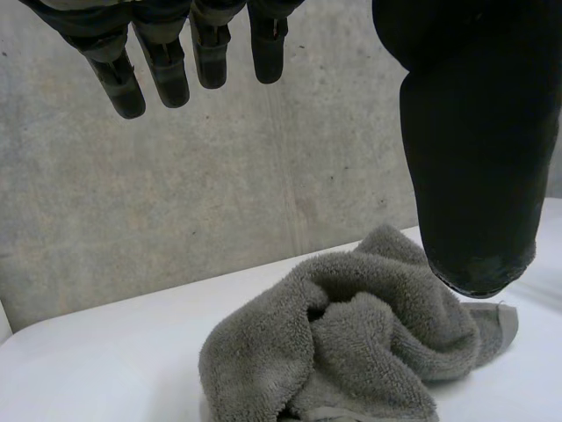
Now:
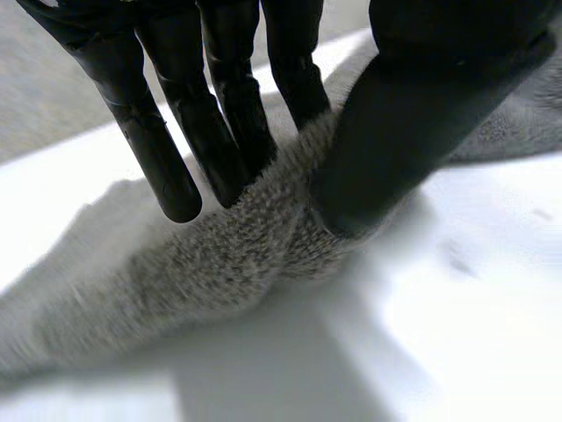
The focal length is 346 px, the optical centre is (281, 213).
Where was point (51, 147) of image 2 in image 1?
[151, 295]
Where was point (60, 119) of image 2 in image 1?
[165, 270]
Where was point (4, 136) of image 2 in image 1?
[115, 280]
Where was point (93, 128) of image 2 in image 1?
[192, 282]
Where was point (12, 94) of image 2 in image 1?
[135, 245]
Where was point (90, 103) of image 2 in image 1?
[195, 259]
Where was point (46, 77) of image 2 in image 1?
[166, 234]
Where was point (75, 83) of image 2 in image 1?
[188, 240]
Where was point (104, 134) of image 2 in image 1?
[202, 292]
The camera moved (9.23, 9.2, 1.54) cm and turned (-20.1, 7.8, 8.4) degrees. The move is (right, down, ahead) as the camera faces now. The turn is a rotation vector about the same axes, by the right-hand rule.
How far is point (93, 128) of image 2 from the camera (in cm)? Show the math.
Same point in image 1: (192, 282)
Lens distortion: small
Without the rotation = (192, 282) rotated by (20.1, -7.8, -8.4) degrees = (144, 176)
Parallax in x = 144 − 93 = 51 px
Pixels from centre = 144 − 281 = -137 px
Depth = (focal length × move right − pixels from centre × move ahead) ÷ parallax = (346 × 9.23 − (-137) × 1.54) ÷ 51 = (3193.58 − (-210.98)) ÷ 51 = 3404.56 ÷ 51 = 66.8 cm
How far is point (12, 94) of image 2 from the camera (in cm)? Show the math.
Same point in image 1: (135, 245)
Lens distortion: small
Without the rotation = (135, 245) rotated by (20.1, -7.8, -8.4) degrees = (70, 147)
Parallax in x = 70 − 12 = 58 px
Pixels from centre = 70 − 281 = -211 px
Depth = (focal length × move right − pixels from centre × move ahead) ÷ parallax = (346 × 9.23 − (-211) × 1.54) ÷ 58 = (3193.58 − (-324.94)) ÷ 58 = 3518.52 ÷ 58 = 60.7 cm
